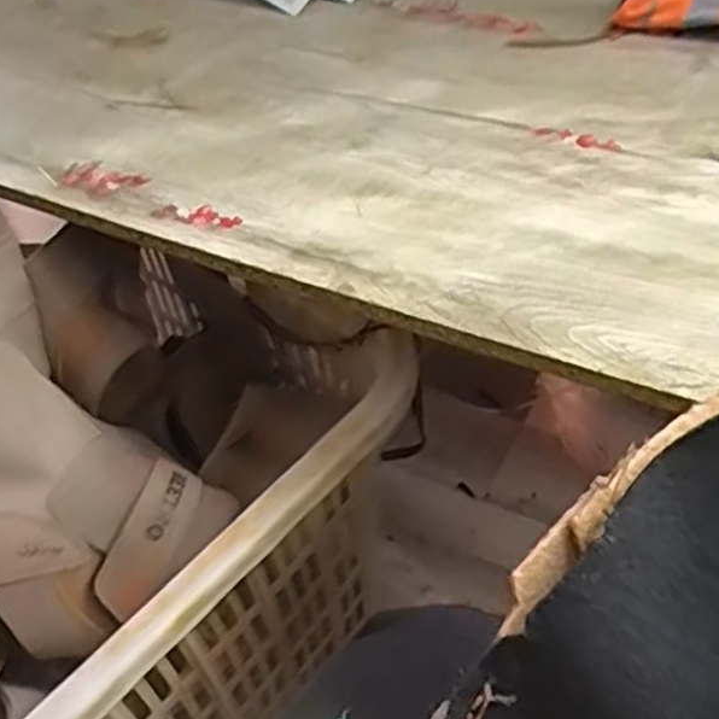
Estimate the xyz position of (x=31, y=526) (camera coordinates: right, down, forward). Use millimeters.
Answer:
(-216, 110, 572)

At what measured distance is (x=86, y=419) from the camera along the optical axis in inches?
25.21

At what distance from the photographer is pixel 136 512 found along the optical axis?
23.37 inches

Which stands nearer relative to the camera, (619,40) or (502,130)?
(502,130)

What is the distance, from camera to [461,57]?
28.85 inches

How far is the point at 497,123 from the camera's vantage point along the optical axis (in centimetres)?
65.7

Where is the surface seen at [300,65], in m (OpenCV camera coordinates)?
(-0.054, -0.273, 0.775)

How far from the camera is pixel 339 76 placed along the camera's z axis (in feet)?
2.460

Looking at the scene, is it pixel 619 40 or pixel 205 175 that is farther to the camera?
pixel 619 40

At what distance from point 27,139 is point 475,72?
0.396m

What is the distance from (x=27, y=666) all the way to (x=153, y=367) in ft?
0.821

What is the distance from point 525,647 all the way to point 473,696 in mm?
12

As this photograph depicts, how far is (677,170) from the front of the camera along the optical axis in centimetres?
59.5

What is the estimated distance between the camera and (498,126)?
0.655 m

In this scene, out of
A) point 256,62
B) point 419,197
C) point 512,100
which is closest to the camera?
point 419,197

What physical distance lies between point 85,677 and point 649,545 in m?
0.459

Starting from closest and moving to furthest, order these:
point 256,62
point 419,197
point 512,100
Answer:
point 419,197 → point 512,100 → point 256,62

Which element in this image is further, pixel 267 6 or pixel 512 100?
pixel 267 6

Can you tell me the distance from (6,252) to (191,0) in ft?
1.192

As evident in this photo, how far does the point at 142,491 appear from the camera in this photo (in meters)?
0.603

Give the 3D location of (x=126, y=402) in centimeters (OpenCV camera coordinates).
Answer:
(-20.4, 3.7, 74.9)

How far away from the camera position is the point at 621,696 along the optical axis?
0.473 feet

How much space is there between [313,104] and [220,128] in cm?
8.2
